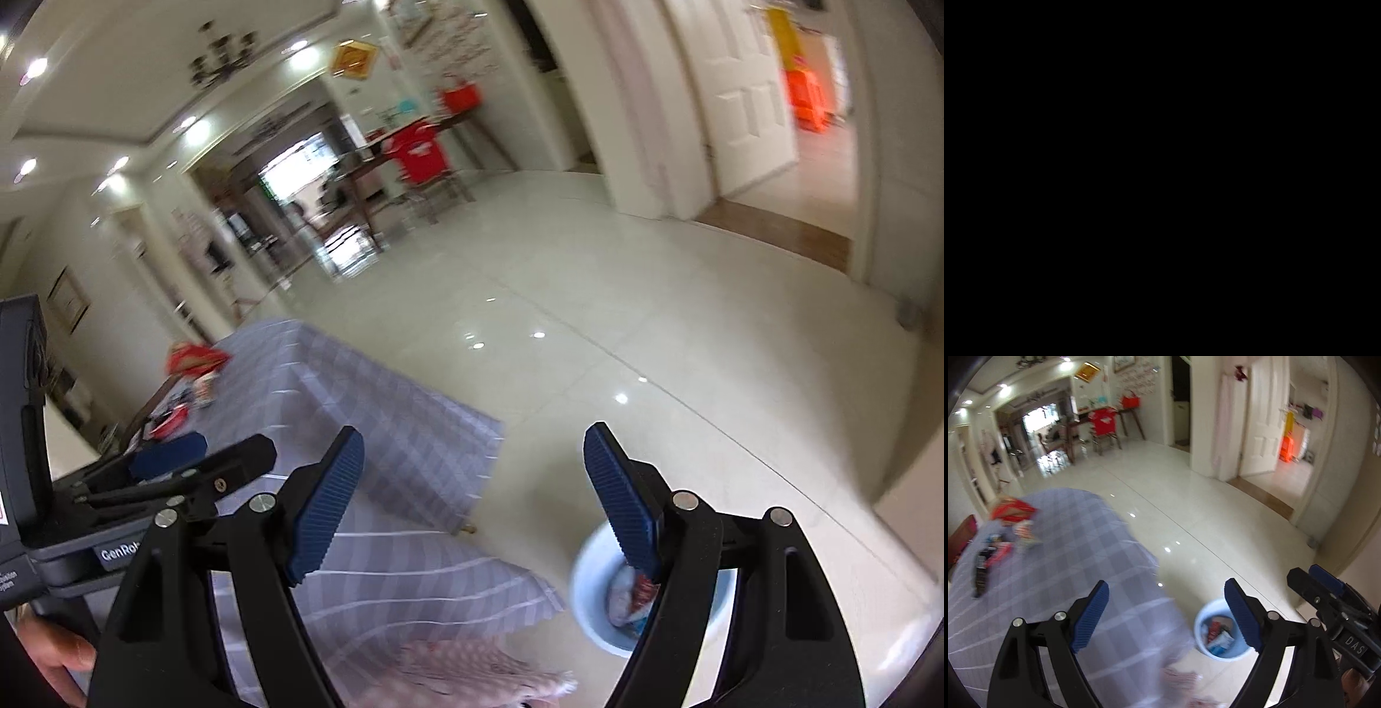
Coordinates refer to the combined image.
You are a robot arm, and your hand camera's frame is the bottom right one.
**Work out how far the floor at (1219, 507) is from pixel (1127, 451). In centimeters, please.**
184.1 cm or so.

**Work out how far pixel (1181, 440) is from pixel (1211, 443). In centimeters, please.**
138.0 cm or so.

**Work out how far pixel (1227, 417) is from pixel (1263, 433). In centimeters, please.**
59.7 cm or so.

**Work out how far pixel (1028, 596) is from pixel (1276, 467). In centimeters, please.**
272.2 cm or so.

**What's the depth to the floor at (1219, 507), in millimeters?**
Around 1275 mm.

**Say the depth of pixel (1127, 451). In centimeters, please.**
Roughly 232.3 cm from the viewpoint.

